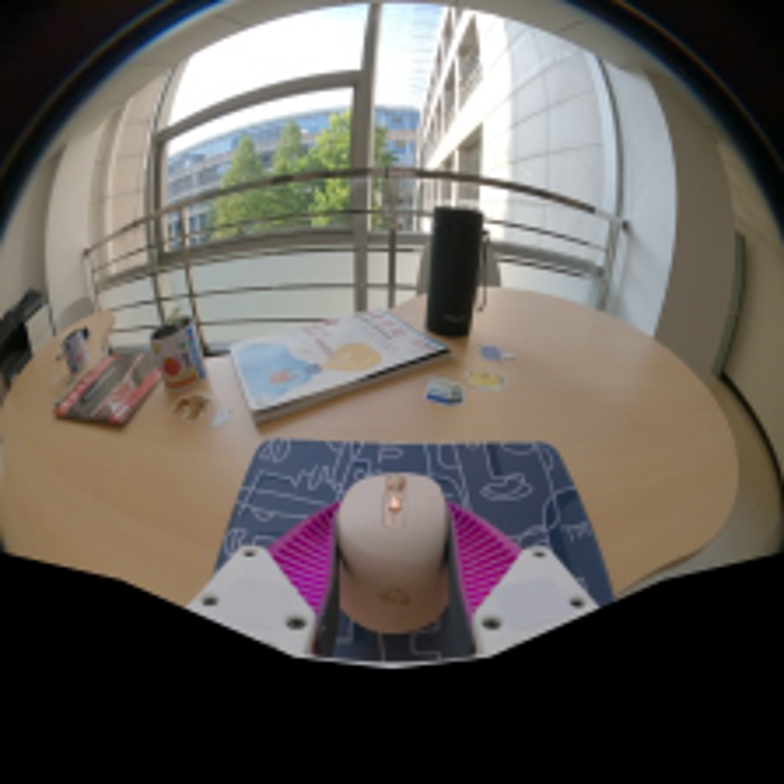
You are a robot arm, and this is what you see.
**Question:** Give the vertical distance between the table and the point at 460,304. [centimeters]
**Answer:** ~5.7 cm.

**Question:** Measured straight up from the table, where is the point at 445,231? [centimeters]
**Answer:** ~17.2 cm.

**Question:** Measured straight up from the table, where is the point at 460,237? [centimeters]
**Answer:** ~16.5 cm.

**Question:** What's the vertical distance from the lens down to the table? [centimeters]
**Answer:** ~21.5 cm.

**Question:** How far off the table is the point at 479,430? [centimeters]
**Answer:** ~0.0 cm.

